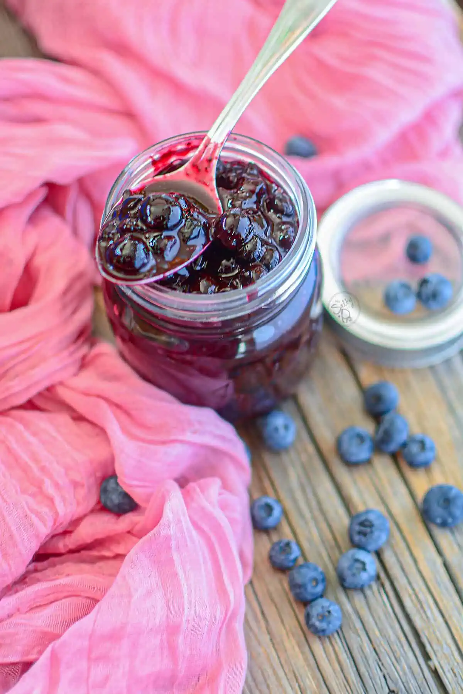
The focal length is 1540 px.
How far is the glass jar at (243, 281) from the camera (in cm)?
56.6
